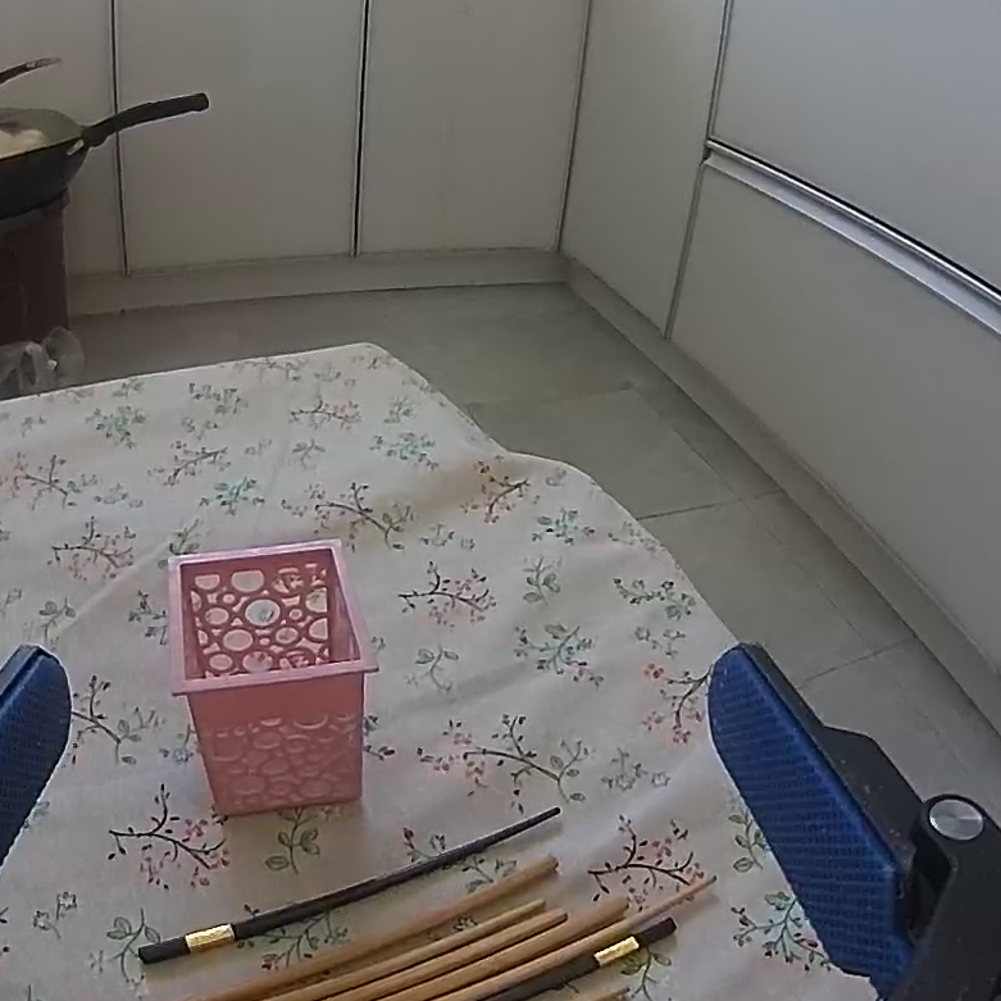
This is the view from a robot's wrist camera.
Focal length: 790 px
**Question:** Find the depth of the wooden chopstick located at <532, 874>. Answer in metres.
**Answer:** ~0.307 metres

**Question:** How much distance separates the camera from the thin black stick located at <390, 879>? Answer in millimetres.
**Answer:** ~307 millimetres

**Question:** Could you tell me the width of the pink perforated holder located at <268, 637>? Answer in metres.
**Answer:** ~0.076 metres

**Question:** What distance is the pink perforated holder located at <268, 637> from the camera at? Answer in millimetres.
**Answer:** ~354 millimetres

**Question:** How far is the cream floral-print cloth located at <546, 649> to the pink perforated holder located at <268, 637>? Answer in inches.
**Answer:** ~6.5 inches

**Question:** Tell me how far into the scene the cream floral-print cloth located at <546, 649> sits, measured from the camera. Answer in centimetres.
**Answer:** ~43.0 centimetres

